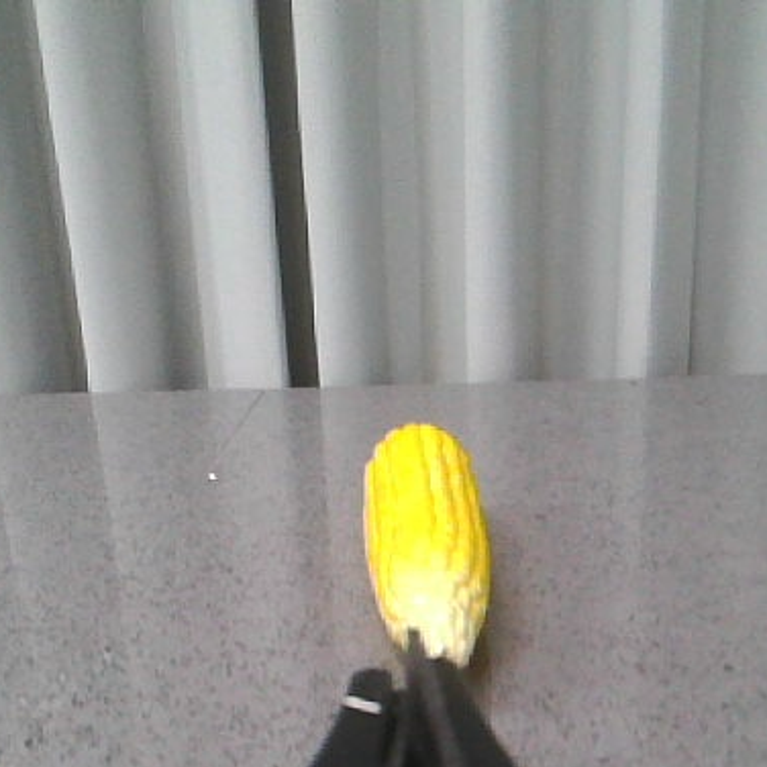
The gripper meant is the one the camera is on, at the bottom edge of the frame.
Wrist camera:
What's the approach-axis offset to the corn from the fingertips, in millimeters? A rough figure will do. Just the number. 231
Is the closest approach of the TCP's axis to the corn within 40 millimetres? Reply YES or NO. NO
